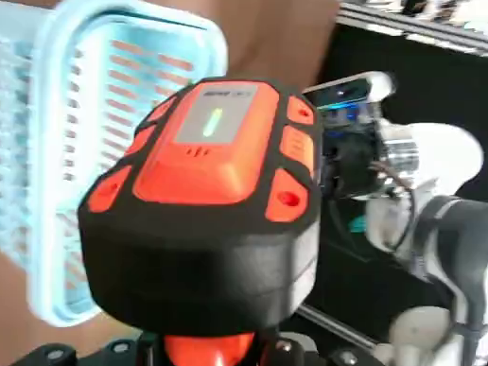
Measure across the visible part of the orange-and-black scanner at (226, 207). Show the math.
Real span: about 5.9 cm
Endpoints: (80, 205), (319, 209)
Span in the image = sqrt((319 - 80)^2 + (209 - 205)^2) = 239 px
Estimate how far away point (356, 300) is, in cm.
147.6
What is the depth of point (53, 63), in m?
0.25
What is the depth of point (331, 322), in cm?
152.0
